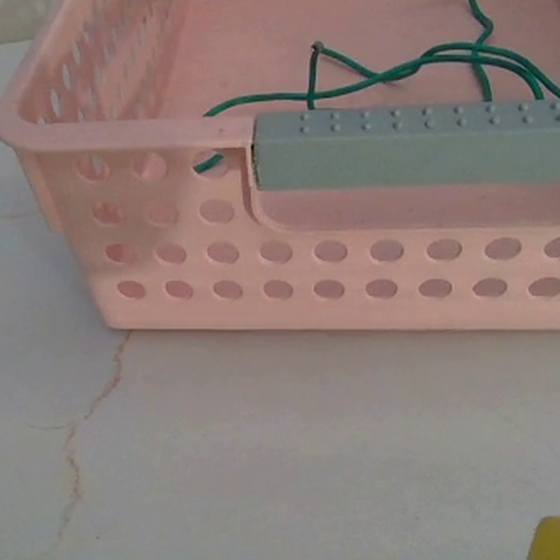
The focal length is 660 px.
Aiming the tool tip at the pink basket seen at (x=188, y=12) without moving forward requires 0.1 in to the left and 2.5 in up.
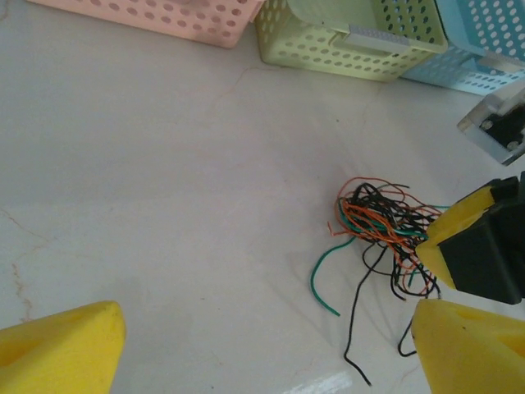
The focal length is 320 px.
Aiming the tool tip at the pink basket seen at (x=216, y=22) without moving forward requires 1.9 in to the left and 3.5 in up.
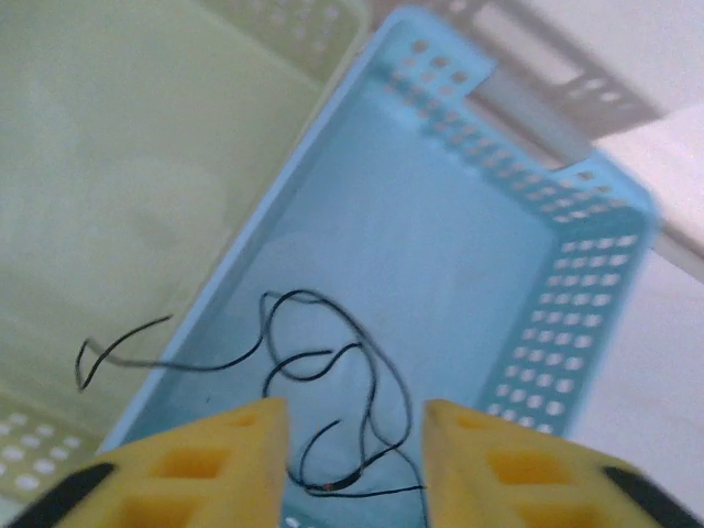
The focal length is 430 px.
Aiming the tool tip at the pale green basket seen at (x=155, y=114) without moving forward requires 4.9 in to the left and 1.4 in up.
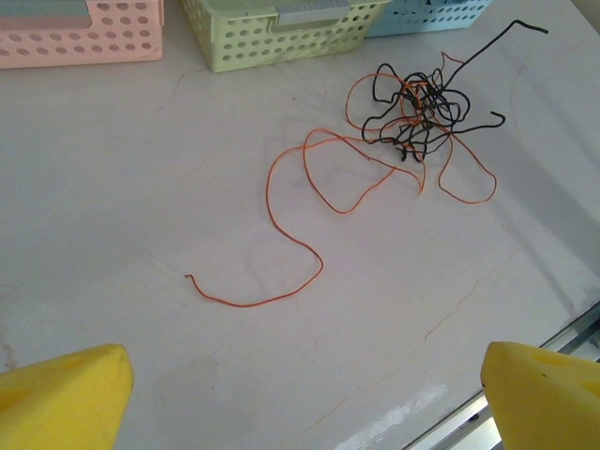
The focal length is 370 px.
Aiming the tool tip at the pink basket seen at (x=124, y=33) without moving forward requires 6.5 in to the left and 3.3 in up.
